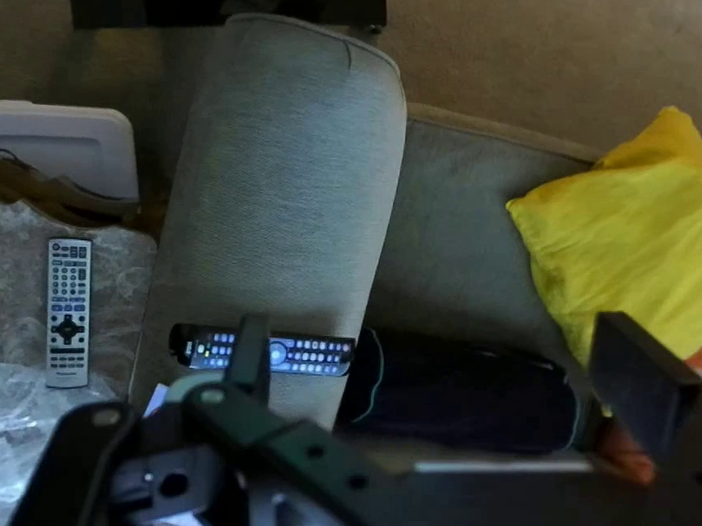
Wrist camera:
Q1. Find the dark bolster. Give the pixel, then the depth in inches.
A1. <471, 392>, 36.9 inches

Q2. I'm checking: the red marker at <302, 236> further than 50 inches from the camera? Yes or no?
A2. not in the image

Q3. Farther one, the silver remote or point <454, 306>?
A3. point <454, 306>

